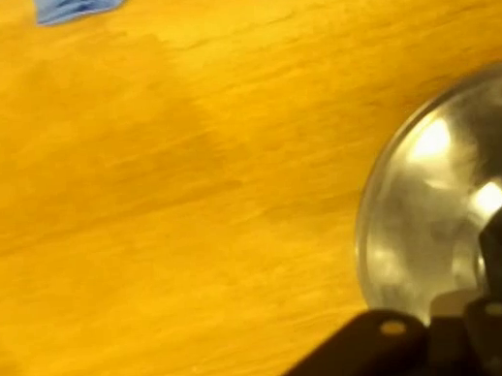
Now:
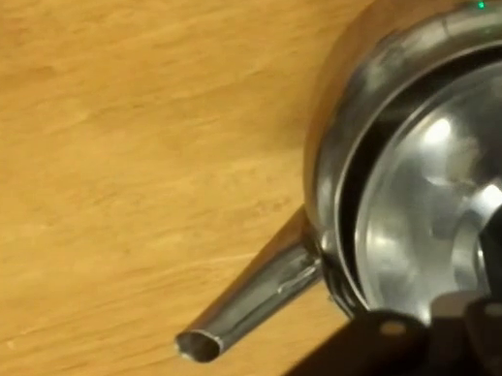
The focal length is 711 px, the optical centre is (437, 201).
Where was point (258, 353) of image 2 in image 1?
hidden
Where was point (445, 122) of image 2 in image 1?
moved
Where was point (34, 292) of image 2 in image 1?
[214, 331]
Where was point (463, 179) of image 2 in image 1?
moved
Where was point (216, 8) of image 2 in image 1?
[356, 139]
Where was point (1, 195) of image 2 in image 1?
[198, 265]
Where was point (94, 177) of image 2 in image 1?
[263, 253]
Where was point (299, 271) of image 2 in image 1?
hidden
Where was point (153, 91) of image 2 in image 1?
[308, 194]
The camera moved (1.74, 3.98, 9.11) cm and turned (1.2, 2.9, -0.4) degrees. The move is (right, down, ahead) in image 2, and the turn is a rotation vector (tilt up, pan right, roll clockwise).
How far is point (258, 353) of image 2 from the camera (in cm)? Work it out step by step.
Match in image 1: hidden, so can't triangulate
Depth by eye ≈ 29.1 cm
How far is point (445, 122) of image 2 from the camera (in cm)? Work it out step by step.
Match in image 1: it moved, so can't triangulate
Depth by eye ≈ 16.2 cm
